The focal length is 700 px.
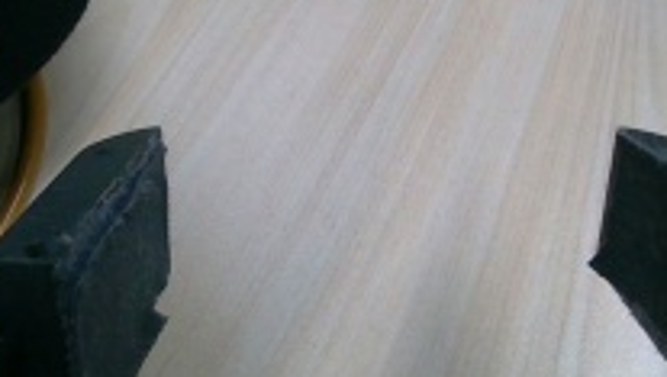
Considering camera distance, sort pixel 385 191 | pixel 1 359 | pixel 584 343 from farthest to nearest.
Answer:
pixel 385 191 → pixel 584 343 → pixel 1 359

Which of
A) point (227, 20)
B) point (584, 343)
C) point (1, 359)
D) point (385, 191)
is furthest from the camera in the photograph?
point (227, 20)

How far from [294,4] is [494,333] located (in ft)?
0.395

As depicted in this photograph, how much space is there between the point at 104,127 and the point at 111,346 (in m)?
0.128

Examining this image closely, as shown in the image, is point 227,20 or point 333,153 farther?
point 227,20

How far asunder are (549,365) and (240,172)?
90 mm

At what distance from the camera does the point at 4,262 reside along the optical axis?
0.069 meters

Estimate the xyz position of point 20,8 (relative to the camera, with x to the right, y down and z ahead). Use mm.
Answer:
(-60, -35, 132)

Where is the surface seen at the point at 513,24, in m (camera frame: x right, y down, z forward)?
(0.056, -0.052, 0.216)

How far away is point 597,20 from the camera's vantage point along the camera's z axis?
0.216 m

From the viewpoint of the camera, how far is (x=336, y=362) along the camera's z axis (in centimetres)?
16.1

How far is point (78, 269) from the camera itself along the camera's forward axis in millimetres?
71

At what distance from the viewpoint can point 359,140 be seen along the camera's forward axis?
0.193m

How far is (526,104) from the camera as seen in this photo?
0.199 m

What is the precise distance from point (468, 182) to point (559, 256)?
2.9cm

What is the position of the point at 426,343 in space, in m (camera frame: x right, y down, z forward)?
(0.021, 0.035, 0.163)

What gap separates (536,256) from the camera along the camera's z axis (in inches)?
6.83

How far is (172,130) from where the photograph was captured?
0.196m

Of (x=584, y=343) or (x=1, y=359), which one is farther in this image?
(x=584, y=343)

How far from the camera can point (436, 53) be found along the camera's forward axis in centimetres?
21.0

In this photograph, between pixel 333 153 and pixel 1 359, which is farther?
pixel 333 153

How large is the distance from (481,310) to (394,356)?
0.023 metres

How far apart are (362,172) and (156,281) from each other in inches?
3.88
